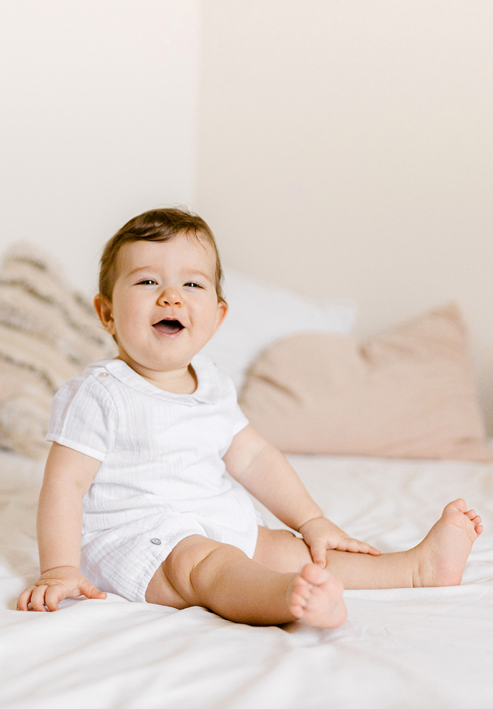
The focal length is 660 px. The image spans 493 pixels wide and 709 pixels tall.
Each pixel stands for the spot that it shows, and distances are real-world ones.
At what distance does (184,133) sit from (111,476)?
1.87 m

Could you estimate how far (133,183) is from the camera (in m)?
2.27

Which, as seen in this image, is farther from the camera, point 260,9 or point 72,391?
point 260,9

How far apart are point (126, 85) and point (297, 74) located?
0.57m

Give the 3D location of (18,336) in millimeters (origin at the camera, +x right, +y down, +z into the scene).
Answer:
(-523, -42, 1518)

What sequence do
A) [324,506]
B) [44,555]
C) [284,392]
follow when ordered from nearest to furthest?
[44,555]
[324,506]
[284,392]

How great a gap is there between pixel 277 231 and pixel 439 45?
2.43ft

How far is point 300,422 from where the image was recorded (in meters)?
1.58

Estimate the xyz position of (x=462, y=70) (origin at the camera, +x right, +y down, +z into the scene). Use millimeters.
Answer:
(620, -816, 1900)

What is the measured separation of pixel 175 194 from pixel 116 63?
0.48 metres

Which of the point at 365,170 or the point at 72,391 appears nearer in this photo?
the point at 72,391

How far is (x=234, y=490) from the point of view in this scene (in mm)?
938

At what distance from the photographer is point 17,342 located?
4.97 feet

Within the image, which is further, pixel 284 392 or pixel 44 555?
pixel 284 392

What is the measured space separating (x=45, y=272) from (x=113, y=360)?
0.77 meters

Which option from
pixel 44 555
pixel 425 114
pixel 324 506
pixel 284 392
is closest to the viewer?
pixel 44 555

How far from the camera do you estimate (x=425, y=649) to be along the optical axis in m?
0.60

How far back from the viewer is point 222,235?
7.75 ft

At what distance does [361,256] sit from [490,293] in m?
0.42

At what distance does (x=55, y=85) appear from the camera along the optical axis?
195 cm

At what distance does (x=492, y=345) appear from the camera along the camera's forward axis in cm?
192

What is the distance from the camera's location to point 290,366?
170cm

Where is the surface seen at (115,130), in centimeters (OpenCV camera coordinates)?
(-43, -74, 219)
